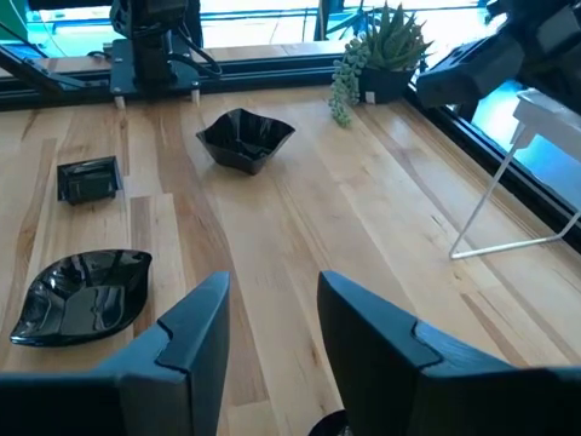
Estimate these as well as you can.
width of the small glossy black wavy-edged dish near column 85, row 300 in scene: 95 mm
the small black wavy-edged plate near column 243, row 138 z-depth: 479 mm
